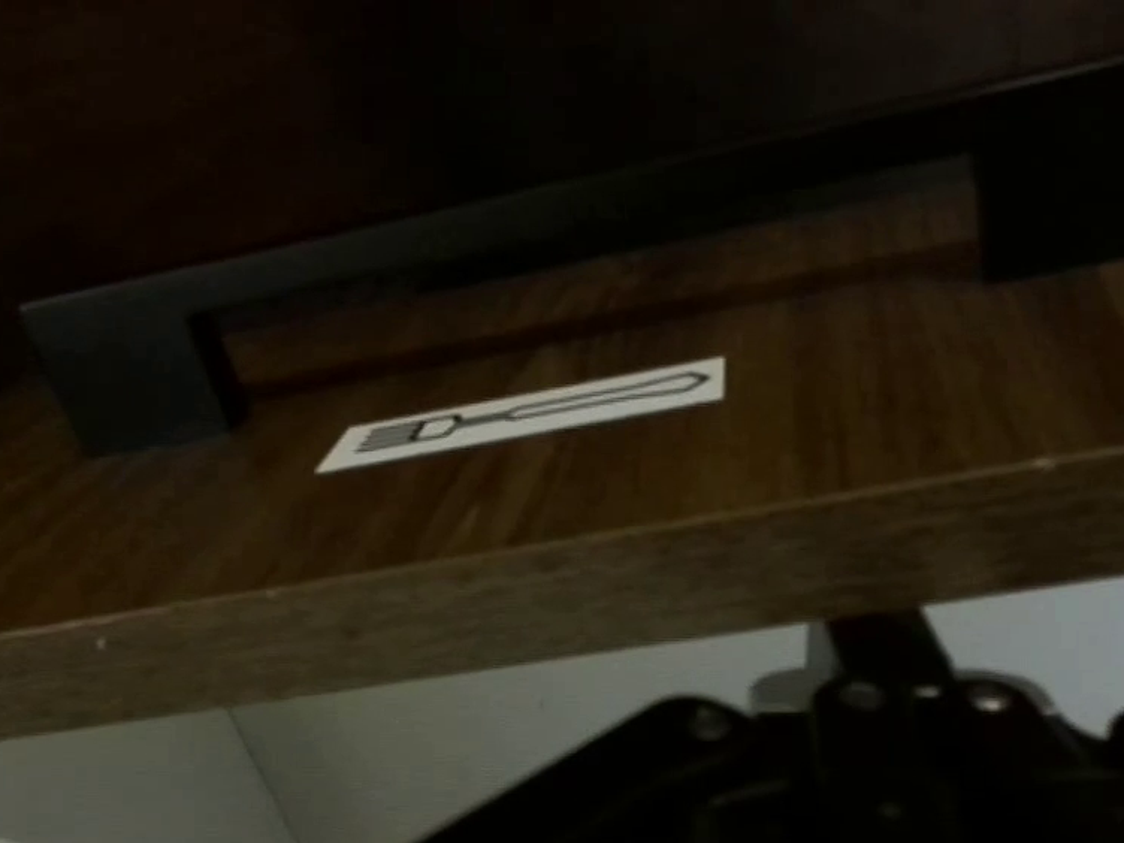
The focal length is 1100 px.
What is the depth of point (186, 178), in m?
0.471
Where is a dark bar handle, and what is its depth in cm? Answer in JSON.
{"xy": [619, 204], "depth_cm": 19.8}
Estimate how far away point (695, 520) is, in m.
0.145
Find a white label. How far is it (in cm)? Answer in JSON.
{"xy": [523, 413], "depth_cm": 19.3}
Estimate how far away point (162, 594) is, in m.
0.162
